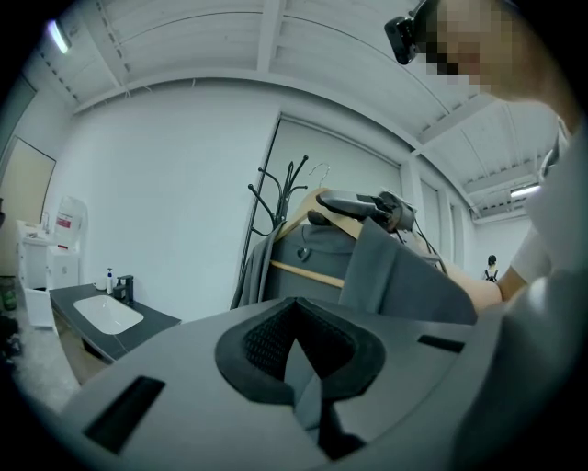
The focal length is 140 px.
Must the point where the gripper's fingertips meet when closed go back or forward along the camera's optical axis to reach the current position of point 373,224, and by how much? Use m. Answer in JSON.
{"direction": "forward", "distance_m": 0.036}

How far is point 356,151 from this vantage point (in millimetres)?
1296

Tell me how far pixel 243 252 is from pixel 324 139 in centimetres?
128.8

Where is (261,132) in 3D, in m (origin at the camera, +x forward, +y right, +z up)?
(0.891, -0.256, 0.767)

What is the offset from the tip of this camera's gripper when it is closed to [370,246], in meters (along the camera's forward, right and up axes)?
(0.029, 0.073, 0.040)

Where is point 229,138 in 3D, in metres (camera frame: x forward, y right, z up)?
(0.828, -0.477, 0.689)

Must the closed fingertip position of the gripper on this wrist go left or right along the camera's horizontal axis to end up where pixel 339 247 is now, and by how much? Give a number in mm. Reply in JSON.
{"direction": "right", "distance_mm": 53}

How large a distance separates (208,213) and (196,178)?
26.9 cm

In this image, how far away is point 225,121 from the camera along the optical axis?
0.830 m

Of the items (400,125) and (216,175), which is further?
(400,125)

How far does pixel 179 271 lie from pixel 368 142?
2056 mm

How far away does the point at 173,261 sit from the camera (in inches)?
26.87

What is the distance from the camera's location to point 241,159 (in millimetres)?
837

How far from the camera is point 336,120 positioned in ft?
3.608

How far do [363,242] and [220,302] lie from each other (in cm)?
87.7

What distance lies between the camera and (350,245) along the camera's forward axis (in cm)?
17.4

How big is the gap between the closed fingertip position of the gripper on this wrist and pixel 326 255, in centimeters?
10.2

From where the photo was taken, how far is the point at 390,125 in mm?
1077

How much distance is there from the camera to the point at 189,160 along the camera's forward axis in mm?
751

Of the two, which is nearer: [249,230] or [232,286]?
[232,286]

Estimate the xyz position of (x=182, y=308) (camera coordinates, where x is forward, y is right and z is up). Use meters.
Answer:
(0.662, -0.706, -0.467)

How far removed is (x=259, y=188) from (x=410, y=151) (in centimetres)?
191.4

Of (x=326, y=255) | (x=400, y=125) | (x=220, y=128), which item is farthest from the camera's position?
(x=400, y=125)

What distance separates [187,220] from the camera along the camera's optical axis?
72.6cm

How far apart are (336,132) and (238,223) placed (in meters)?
1.336

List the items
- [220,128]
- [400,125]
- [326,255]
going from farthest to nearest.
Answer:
[400,125] > [220,128] > [326,255]
